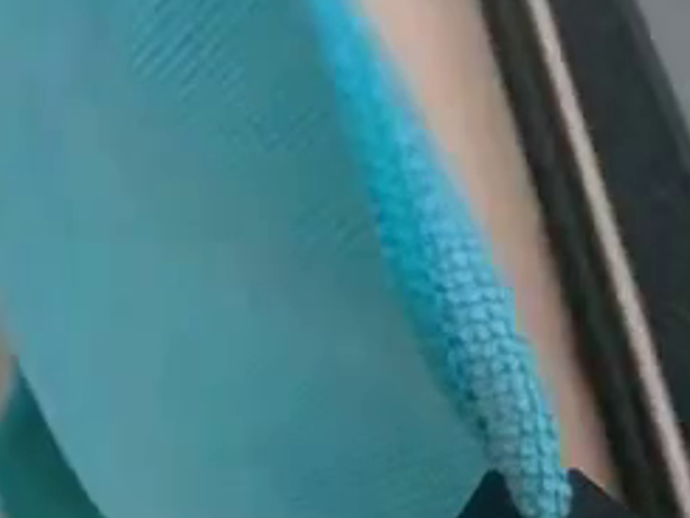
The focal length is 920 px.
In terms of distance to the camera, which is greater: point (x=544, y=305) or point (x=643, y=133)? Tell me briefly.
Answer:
Point (x=643, y=133) is more distant.
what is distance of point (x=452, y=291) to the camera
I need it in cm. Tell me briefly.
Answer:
Looks like 10 centimeters.
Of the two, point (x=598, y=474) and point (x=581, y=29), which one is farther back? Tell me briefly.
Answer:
Point (x=581, y=29), I'd say.
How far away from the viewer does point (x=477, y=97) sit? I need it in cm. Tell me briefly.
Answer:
Depth: 49 centimeters.
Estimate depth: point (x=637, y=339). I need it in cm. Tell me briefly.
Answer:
45 centimeters or so.
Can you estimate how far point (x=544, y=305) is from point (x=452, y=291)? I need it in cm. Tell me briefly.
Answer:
37 centimeters or so.
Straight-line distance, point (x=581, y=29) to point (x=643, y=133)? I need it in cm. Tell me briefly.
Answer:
Approximately 12 centimeters.
